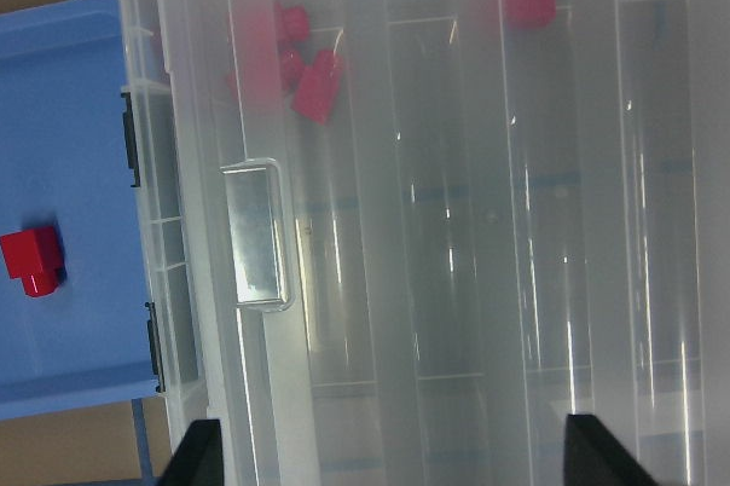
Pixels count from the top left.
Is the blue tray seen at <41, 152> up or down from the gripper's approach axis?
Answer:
Up.
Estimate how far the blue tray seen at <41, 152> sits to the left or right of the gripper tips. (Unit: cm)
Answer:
27.9 cm left.
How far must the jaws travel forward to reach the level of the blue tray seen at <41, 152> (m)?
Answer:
About 0.334 m.
